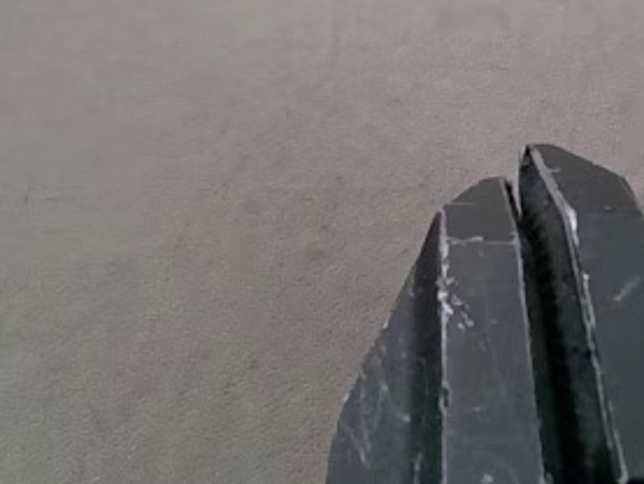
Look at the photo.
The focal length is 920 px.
The spot at (x=433, y=368) lies at roughly 67 millimetres from the camera.
The camera sees the spot at (x=191, y=389) at a depth of 104 millimetres.
Subtracting the depth of the spot at (x=514, y=294) from that of the spot at (x=217, y=29) gives 61 millimetres.
The distance of the spot at (x=217, y=29) from the spot at (x=433, y=368) is about 80 millimetres.
The distance from the spot at (x=366, y=189) to the spot at (x=40, y=433) is 46 millimetres.
The spot at (x=366, y=189) lies at roughly 115 millimetres from the camera.
